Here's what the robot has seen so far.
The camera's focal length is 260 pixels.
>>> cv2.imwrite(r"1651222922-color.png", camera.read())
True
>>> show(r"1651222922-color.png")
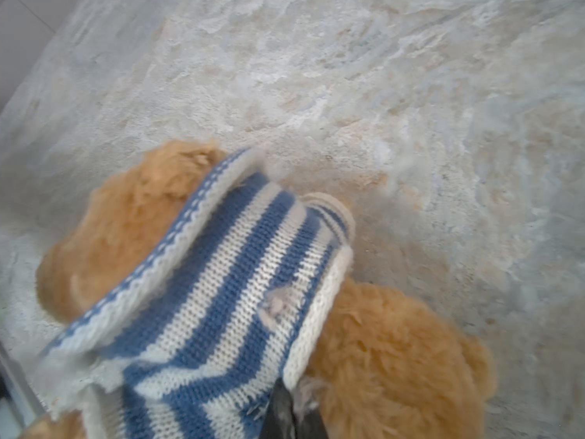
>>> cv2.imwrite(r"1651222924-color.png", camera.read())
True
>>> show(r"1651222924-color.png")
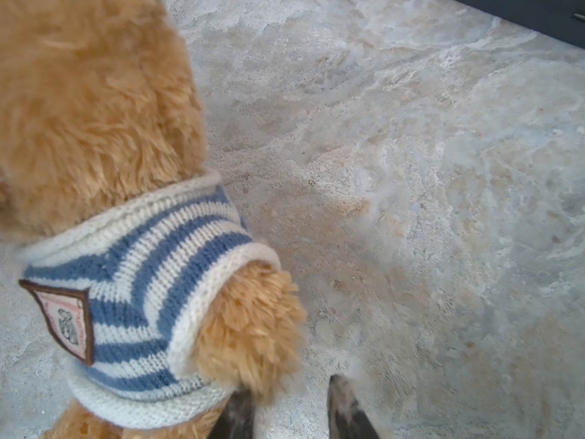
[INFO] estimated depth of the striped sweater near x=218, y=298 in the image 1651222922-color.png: 3.2 inches
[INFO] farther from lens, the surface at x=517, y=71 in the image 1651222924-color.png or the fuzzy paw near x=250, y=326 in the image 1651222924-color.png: The surface at x=517, y=71 in the image 1651222924-color.png
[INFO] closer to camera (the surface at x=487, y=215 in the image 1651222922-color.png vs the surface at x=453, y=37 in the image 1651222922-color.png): The surface at x=487, y=215 in the image 1651222922-color.png
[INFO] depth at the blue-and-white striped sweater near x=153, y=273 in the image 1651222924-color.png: 3.4 inches
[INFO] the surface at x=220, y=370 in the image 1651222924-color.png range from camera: 3.2 inches
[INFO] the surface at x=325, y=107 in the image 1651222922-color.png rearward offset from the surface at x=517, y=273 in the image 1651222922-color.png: 3.2 inches
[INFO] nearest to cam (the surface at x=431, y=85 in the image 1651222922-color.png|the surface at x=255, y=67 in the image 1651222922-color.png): The surface at x=431, y=85 in the image 1651222922-color.png
